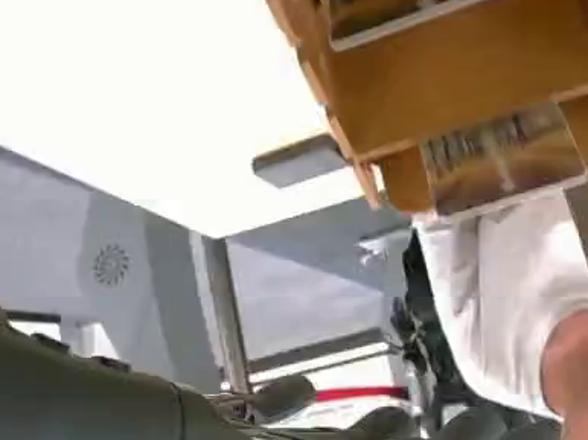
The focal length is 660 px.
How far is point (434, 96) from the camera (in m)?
0.250
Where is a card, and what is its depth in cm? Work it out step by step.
Pixel: (509, 157)
Edges: (430, 184), (573, 138)
Size in pixels = sqrt((573 - 430)**2 + (184 - 138)**2) = 150 px
Physical size ~ 5.4 cm
Depth = focal length * physical size / size in pixels = 660 * 5.4 / 150 = 23.8 cm
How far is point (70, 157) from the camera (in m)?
0.458
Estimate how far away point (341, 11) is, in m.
0.181
